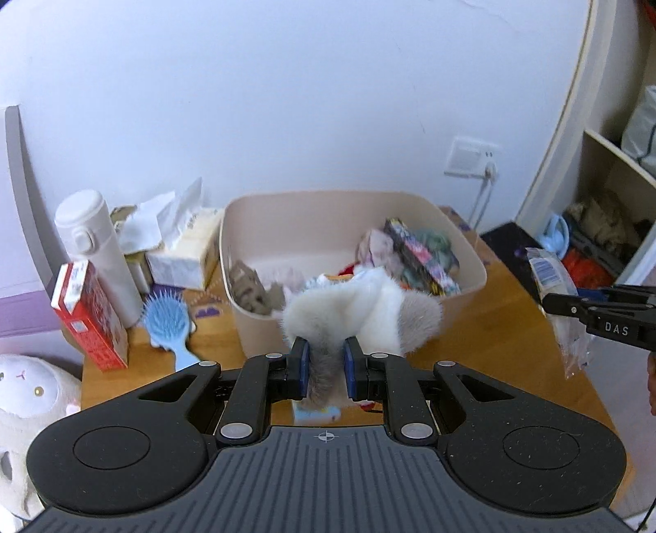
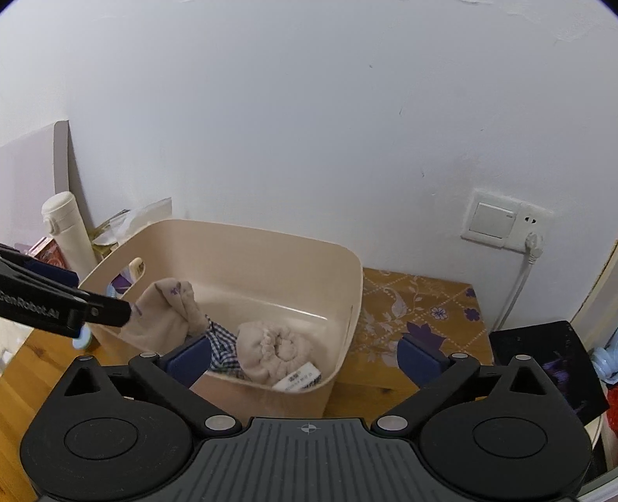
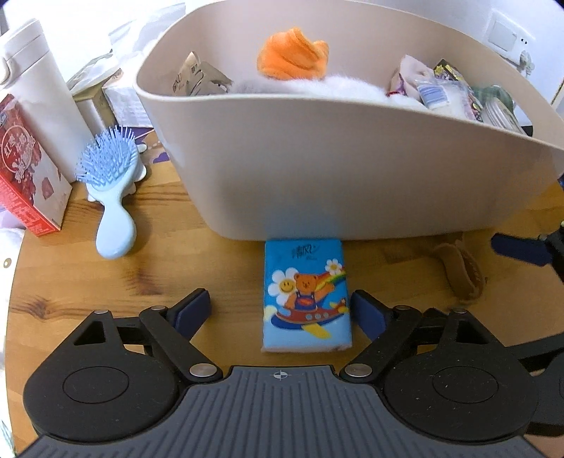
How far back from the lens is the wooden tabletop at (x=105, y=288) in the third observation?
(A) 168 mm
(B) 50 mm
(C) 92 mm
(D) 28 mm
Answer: A
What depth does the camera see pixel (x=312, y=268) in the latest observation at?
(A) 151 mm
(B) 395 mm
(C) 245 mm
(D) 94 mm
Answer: A
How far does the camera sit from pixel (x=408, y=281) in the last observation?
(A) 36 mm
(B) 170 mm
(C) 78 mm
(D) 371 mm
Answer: B
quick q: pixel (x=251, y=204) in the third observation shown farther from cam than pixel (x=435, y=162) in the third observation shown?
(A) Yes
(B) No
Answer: A
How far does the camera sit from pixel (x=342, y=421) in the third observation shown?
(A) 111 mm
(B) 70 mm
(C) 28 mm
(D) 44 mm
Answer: D
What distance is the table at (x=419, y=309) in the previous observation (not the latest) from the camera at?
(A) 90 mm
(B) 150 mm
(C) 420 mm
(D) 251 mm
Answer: C
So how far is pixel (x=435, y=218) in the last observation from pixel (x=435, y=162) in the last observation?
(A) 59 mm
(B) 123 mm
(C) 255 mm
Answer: A
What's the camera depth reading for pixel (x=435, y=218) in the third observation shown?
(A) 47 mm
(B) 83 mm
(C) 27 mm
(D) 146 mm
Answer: D
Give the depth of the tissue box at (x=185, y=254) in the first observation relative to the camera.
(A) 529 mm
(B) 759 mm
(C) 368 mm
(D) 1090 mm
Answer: C
